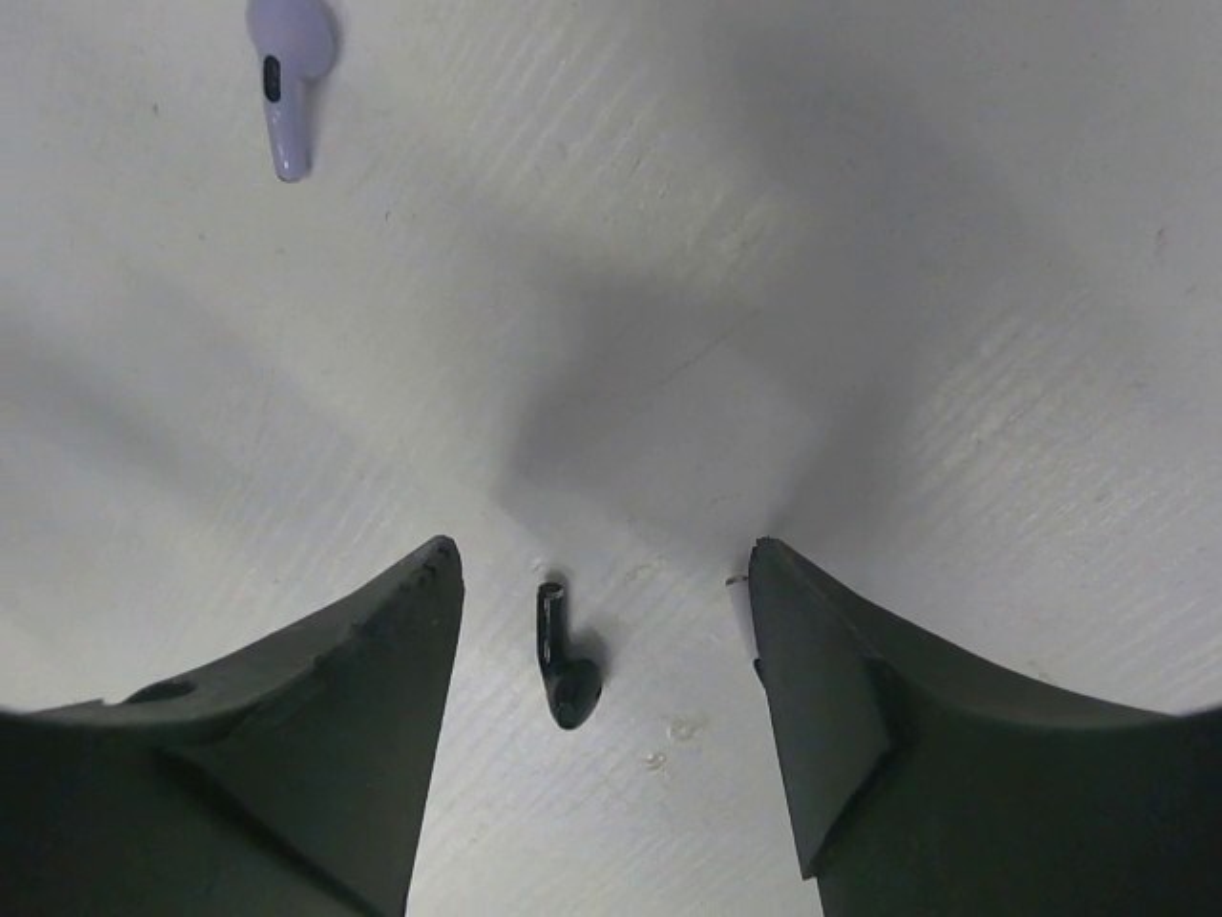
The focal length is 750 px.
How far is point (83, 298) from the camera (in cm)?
17.6
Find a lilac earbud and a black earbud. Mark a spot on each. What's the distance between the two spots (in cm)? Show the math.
Lilac earbud: at (291, 29), depth ≈ 13.7 cm
Black earbud: at (569, 679), depth ≈ 16.9 cm
Difference in the image plane ≈ 13.9 cm
Depth difference = 16.9 − 13.7 = 3.2 cm
Straight-line distance = √(difference in the image plane² + depth difference²) = √(13.9² + 3.2²) = 14.3 cm
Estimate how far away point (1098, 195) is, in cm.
11.9
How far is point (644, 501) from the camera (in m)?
0.158
